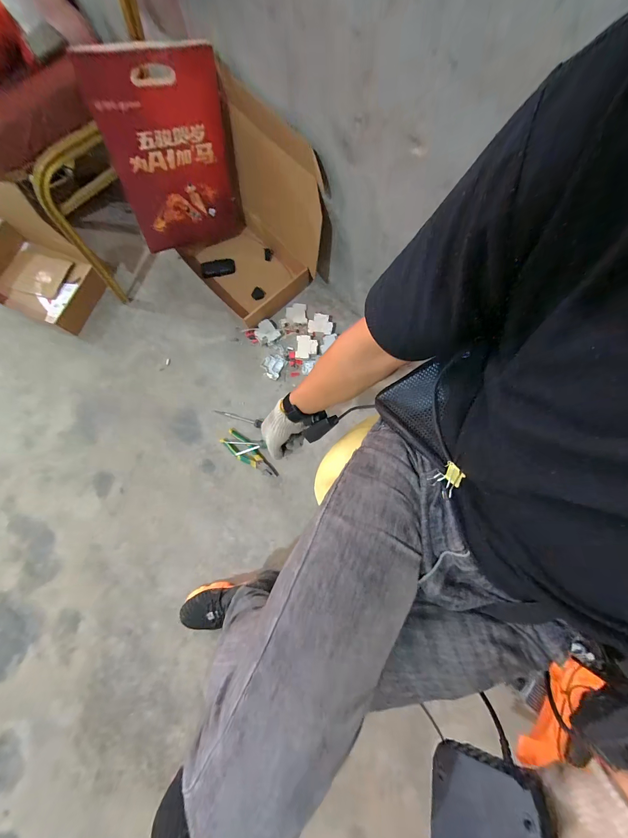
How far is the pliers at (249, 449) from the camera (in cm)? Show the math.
Opposite edges: (220, 440), (278, 472)
Physical span across the view ≈ 19.9 cm
Span in the image = √((278 − 220)² + (472 − 440)²) = 66 px
Focal length ≈ 290 px
Depth = focal length × physical span ÷ span in the image = 290 × 19.9 ÷ 66 = 87.4 cm
